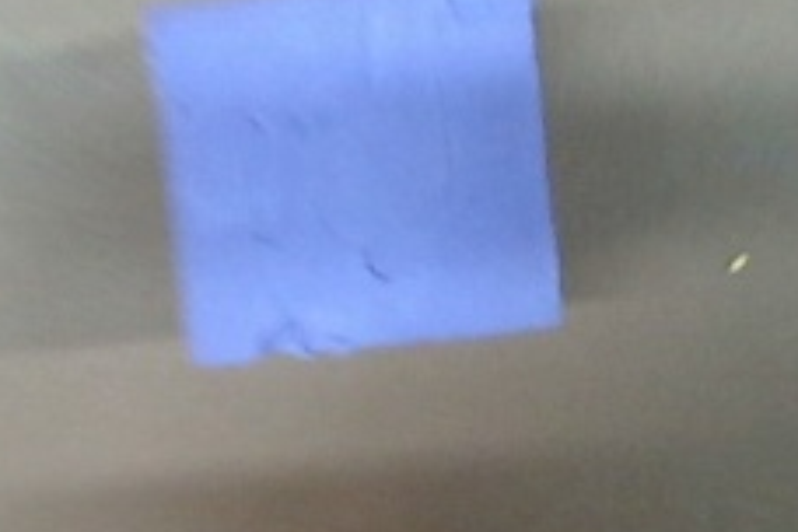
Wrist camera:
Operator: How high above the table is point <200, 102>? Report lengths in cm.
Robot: 5.8
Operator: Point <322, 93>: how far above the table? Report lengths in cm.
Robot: 5.8
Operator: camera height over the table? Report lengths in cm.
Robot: 27.8
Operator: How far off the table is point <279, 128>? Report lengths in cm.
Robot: 5.8
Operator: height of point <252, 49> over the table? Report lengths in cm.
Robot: 5.8
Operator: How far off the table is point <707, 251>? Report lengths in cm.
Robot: 0.0
